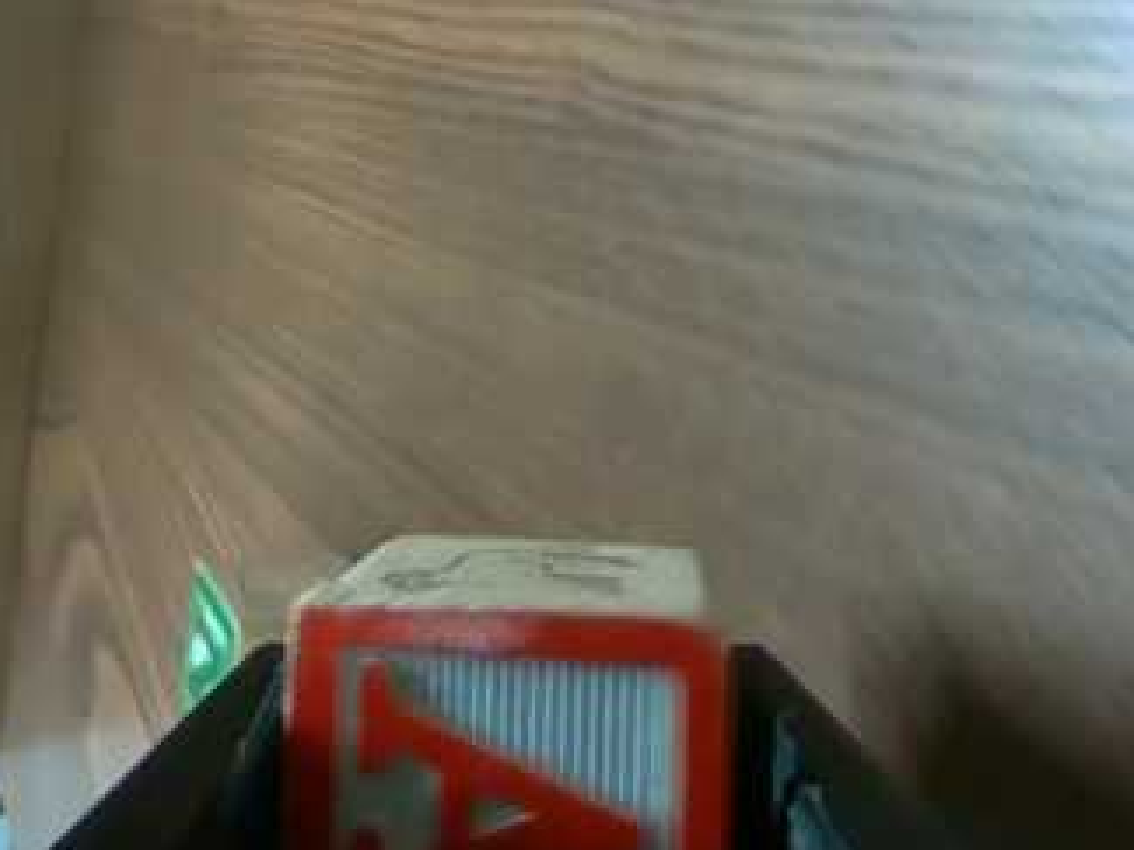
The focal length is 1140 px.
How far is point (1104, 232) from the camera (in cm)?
9.4
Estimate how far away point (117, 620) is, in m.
0.38
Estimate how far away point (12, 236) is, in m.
0.55
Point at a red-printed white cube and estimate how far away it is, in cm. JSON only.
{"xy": [505, 687], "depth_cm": 7.7}
